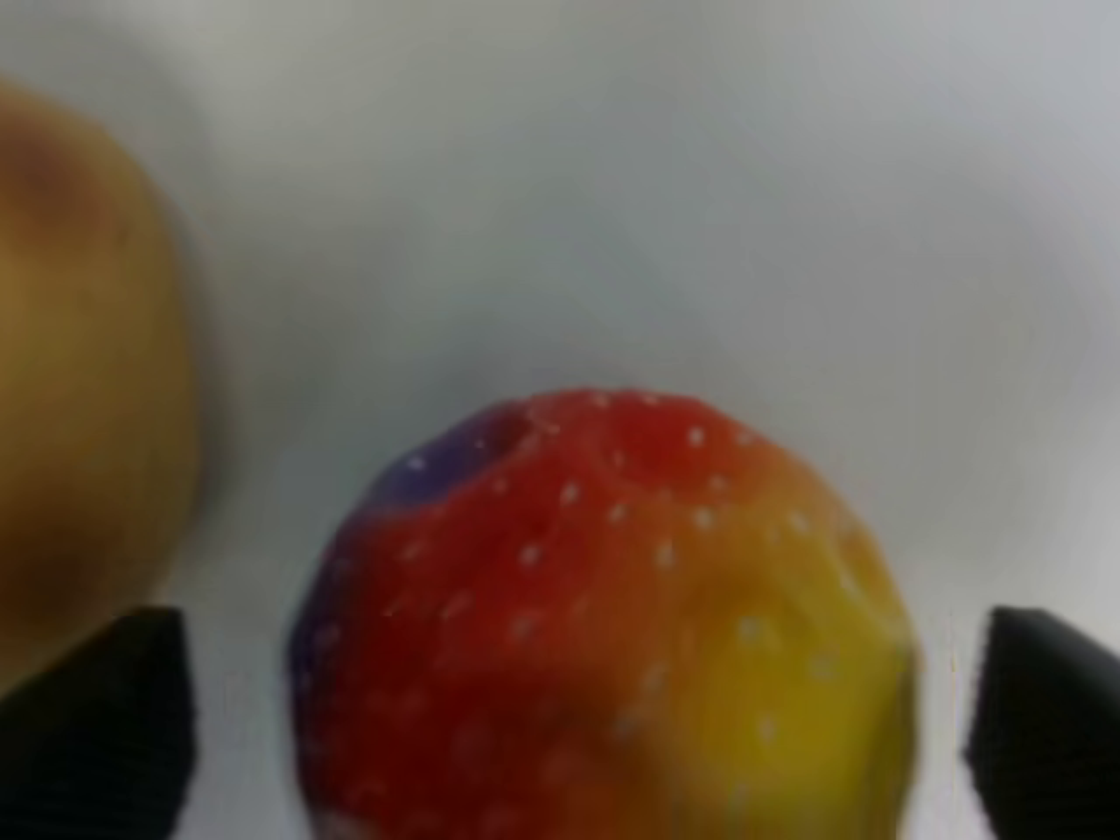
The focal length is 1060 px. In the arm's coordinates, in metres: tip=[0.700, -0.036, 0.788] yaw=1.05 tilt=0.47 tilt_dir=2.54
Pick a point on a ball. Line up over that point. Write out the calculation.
Ball: pixel (613, 615)
Spot straight below the gripper: (585, 686)
Offset right in the image ≈ -0.001 m
Offset up in the image ≈ 0.011 m
Image right, in the arm's axes = (cos(yaw), sin(yaw)) = (cos(1.05), sin(1.05)) = (0.498, 0.867)
Image up, in the arm's axes = (-sin(yaw), cos(yaw)) = (-0.867, 0.498)
Move = offset right × image right + offset up × image up = -0.001 × (0.498, 0.867) + 0.011 × (-0.867, 0.498) = (-0.010, 0.005) m
Goal = tip + move = (0.700, -0.036) + (-0.010, 0.005) = (0.690, -0.031) m
Length of the move = √((-0.010)² + 0.005²) = 0.011 m
Lined up already (within 0.02 m)? 0.011 < 0.02, so yes
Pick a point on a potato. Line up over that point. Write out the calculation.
Potato: pixel (79, 438)
Spot straight below the gripper: (585, 686)
Offset right in the image ≈ -0.050 m
Offset up in the image ≈ 0.028 m
Image right, in the arm's axes = (cos(yaw), sin(yaw)) = (cos(1.05), sin(1.05)) = (0.498, 0.867)
Image up, in the arm's axes = (-sin(yaw), cos(yaw)) = (-0.867, 0.498)
Move = offset right × image right + offset up × image up = -0.050 × (0.498, 0.867) + 0.028 × (-0.867, 0.498) = (-0.049, -0.029) m
Goal = tip + move = (0.700, -0.036) + (-0.049, -0.029) = (0.651, -0.065) m
Length of the move = √((-0.049)² + (-0.029)²) = 0.057 m
Lined up already (within 0.02 m)? 0.057 ≥ 0.02, so no
